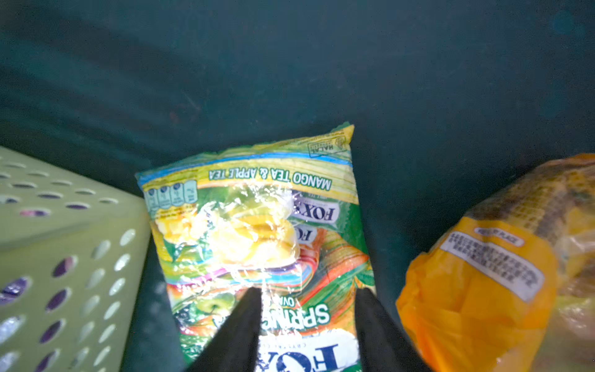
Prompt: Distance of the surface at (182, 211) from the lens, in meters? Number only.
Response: 0.118

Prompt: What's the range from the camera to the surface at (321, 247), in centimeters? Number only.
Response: 11.6

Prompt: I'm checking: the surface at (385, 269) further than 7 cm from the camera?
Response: Yes.

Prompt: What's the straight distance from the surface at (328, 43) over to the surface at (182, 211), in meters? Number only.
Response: 0.130

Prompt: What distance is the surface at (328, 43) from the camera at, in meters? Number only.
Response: 0.134

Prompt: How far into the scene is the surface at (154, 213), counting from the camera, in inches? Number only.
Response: 4.7

